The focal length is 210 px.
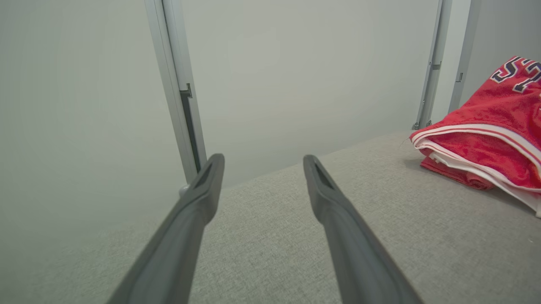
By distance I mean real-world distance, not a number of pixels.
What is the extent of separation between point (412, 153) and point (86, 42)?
625 millimetres

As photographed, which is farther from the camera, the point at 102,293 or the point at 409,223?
the point at 409,223

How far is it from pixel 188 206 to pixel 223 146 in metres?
0.523

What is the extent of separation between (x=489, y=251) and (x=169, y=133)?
1.856ft

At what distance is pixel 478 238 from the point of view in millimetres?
184

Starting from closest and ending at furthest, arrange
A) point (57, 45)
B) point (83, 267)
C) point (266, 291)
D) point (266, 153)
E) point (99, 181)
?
point (266, 291), point (83, 267), point (57, 45), point (99, 181), point (266, 153)

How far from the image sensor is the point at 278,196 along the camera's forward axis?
0.923 ft

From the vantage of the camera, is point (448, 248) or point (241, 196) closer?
point (448, 248)

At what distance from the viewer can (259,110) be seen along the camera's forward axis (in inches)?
23.55

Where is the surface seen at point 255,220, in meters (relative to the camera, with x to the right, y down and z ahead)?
(-0.017, 0.089, 0.240)

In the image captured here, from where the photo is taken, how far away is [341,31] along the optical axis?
63.7cm

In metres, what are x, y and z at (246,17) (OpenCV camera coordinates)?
(-0.057, -0.305, 0.499)

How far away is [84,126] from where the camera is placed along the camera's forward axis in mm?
417

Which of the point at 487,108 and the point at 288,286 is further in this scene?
the point at 487,108

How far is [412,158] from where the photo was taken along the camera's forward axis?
0.334m

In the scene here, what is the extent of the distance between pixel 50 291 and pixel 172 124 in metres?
0.377

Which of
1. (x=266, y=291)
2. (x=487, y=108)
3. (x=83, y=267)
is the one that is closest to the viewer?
(x=266, y=291)

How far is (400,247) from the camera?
18.5cm

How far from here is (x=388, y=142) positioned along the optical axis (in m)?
0.403

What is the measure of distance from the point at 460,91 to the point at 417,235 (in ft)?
3.271

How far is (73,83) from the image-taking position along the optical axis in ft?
1.268

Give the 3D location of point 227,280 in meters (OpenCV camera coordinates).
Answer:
(-0.036, 0.116, 0.172)

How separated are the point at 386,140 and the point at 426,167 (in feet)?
0.398
